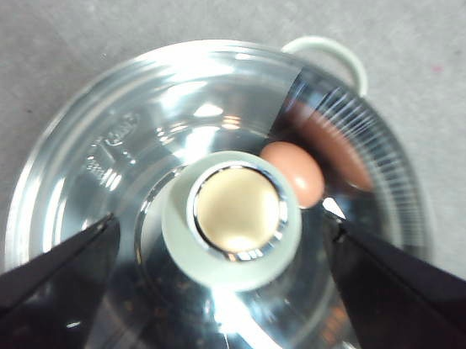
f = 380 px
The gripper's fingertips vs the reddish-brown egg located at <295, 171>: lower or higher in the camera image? In the camera image, the gripper's fingertips appear lower than the reddish-brown egg located at <295, 171>.
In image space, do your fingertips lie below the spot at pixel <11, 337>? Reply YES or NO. NO.
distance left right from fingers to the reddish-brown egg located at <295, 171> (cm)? Estimate: 6 centimetres to the right.
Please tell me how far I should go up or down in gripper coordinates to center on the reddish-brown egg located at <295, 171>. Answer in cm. Move 5 centimetres down.
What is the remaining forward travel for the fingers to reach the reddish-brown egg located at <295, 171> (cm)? 15 centimetres from the fingertips.
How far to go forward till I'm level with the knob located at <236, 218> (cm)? 4 centimetres forward.
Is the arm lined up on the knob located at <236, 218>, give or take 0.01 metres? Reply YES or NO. NO
